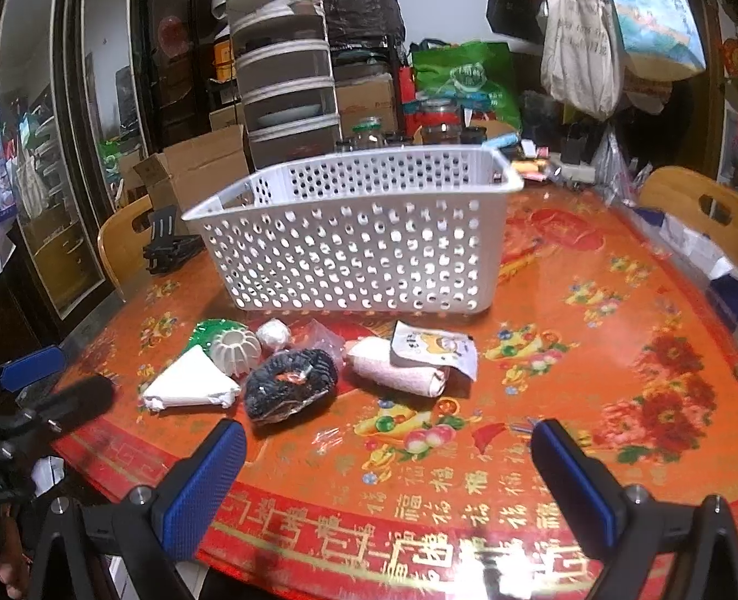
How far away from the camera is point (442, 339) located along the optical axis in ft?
0.809

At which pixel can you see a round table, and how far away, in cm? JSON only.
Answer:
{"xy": [640, 330], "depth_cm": 24.1}

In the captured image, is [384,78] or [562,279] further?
[384,78]

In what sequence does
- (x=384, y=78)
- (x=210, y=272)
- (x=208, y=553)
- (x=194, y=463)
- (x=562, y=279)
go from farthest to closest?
(x=384, y=78)
(x=210, y=272)
(x=562, y=279)
(x=208, y=553)
(x=194, y=463)

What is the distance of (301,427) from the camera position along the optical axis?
0.730ft

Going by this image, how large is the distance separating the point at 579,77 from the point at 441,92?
50.6cm

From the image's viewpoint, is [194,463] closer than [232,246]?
Yes

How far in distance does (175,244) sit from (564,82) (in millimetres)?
1006

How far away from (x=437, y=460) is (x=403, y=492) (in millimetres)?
30

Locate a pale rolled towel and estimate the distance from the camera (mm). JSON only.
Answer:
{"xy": [398, 374], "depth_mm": 219}

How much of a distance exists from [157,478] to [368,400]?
178 mm

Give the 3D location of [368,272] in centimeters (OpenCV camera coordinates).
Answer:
(0.0, -2.2, 27.3)

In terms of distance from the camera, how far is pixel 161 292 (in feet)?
1.467

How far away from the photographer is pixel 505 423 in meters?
0.199

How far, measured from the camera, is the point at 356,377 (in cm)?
25.6

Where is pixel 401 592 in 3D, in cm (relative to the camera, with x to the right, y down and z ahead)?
(1.4, 14.6, 12.2)

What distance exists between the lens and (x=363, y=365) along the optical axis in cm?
23.3

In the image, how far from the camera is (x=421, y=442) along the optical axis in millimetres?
199

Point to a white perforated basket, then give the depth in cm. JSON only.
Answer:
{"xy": [354, 242], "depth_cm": 25.5}

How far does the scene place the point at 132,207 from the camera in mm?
667
